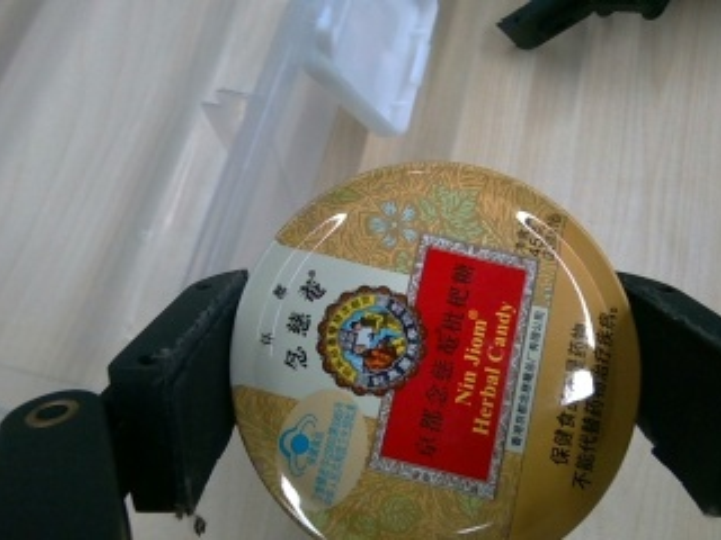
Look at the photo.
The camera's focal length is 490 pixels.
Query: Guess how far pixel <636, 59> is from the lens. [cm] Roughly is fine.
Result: 26 cm
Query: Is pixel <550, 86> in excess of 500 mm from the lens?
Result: No
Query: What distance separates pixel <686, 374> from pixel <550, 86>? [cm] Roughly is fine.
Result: 22 cm
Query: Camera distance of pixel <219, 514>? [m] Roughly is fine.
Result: 0.20 m
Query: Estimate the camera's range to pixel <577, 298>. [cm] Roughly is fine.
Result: 8 cm
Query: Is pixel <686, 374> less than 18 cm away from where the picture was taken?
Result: Yes
